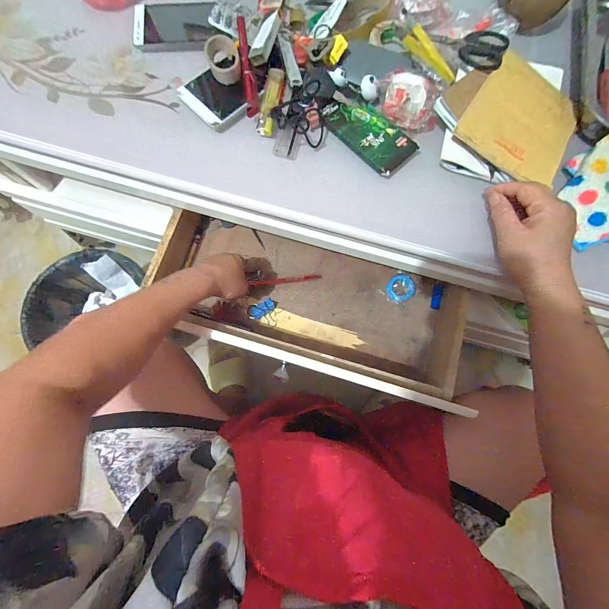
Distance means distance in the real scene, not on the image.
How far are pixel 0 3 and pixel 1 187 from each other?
0.323m

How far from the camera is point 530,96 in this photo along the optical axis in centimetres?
37.9

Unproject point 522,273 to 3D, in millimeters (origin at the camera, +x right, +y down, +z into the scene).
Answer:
(227, -32, 304)

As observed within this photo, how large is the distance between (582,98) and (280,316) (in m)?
0.526

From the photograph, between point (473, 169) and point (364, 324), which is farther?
point (364, 324)

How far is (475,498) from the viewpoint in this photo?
1.257 ft

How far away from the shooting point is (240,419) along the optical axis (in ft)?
1.531

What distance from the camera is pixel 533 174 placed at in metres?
0.335

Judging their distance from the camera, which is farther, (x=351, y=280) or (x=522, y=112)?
(x=351, y=280)

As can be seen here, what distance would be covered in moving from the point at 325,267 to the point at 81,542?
0.460 m

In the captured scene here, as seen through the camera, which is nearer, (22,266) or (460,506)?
(460,506)

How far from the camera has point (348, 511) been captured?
208 mm

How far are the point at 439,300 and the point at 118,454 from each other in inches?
21.17

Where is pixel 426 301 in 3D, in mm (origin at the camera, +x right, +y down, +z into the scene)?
(222, -5, 531)

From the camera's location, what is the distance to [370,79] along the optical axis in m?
0.356

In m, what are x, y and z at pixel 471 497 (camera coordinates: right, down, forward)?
(0.220, 0.253, 0.383)

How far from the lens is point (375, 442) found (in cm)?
43.6

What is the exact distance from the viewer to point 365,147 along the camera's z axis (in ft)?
1.150

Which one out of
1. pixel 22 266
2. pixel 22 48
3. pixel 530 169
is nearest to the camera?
pixel 530 169

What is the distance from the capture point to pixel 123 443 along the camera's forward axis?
1.205 ft

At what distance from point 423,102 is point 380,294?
29.2 cm

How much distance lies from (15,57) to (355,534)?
0.647 metres

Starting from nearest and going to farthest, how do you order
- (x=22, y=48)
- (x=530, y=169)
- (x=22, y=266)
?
(x=530, y=169) < (x=22, y=48) < (x=22, y=266)
